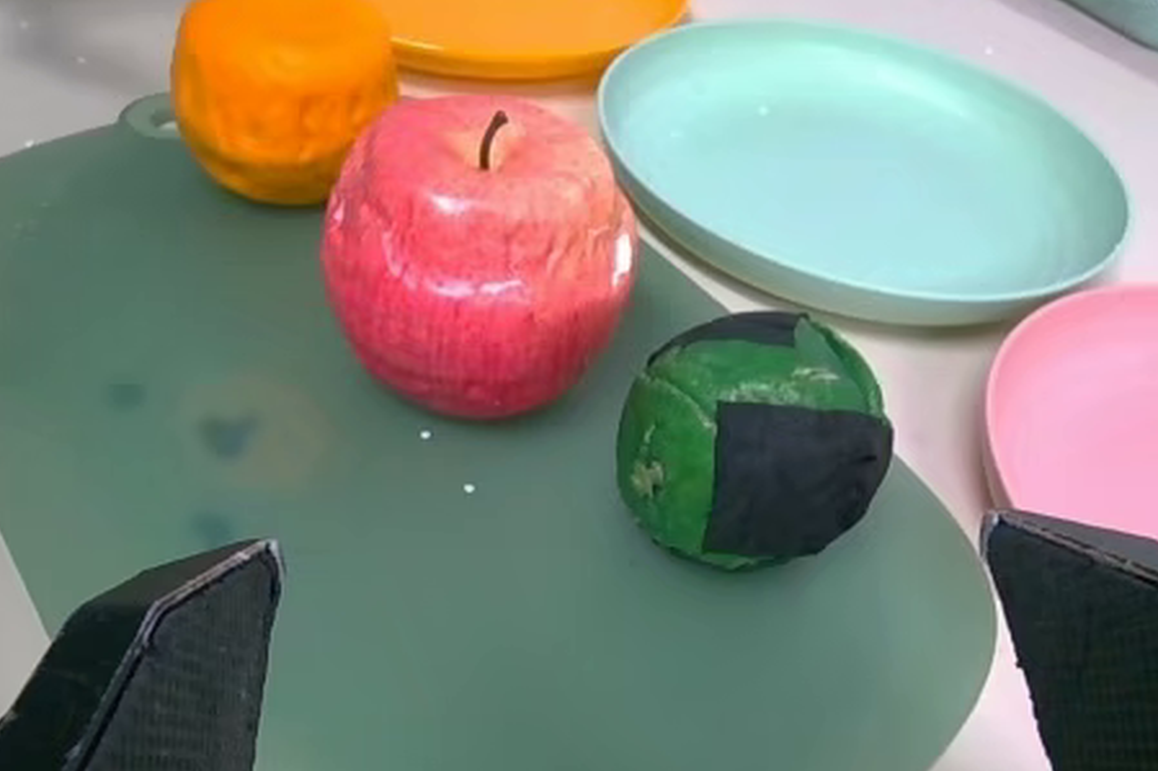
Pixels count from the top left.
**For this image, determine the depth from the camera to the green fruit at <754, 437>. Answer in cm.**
Somewhere near 21.3 cm.

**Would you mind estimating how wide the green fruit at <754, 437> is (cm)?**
That'd be about 5.9 cm.

